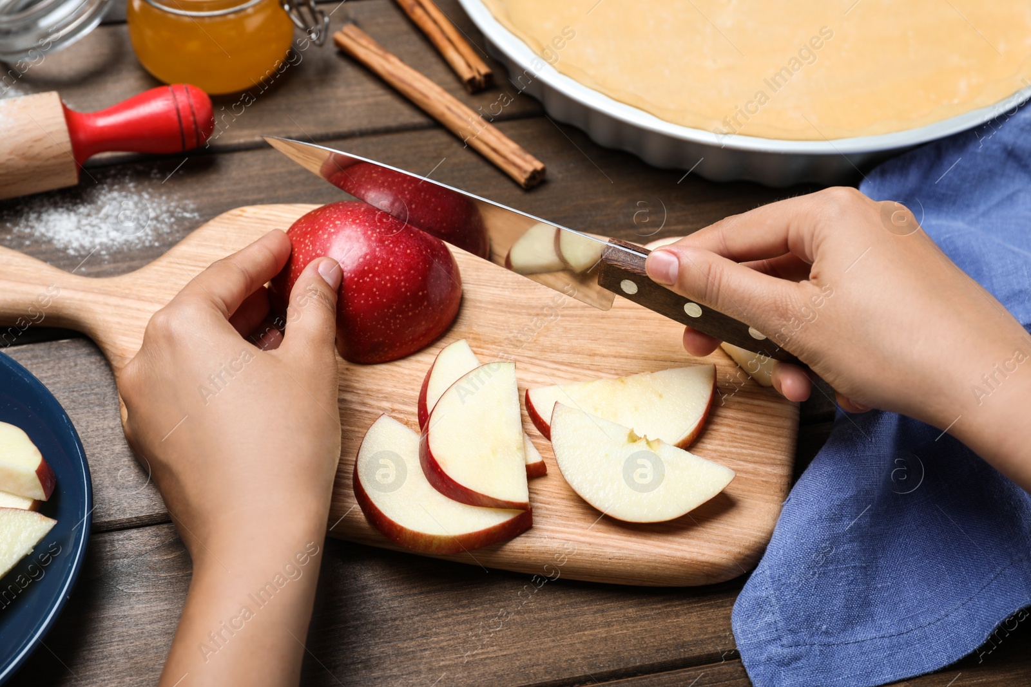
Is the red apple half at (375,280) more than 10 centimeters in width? no
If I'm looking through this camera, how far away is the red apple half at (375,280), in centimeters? I'd estimate 44.8 centimeters.
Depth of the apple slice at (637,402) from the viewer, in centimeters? The depth is 44.7 centimeters.
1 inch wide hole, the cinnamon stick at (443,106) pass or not yes
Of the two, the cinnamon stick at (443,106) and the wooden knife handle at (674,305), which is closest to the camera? The wooden knife handle, by the look of it.
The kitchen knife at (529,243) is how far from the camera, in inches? It's roughly 17.3 inches from the lens.
